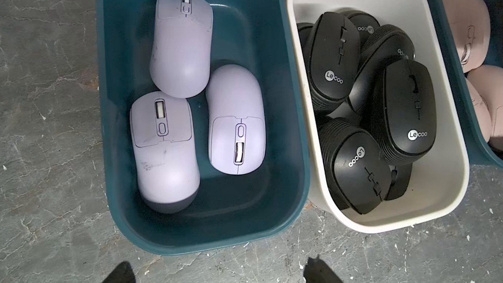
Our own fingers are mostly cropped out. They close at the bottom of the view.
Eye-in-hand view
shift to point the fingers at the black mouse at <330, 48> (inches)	right 4; up 2
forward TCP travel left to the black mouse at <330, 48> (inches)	8
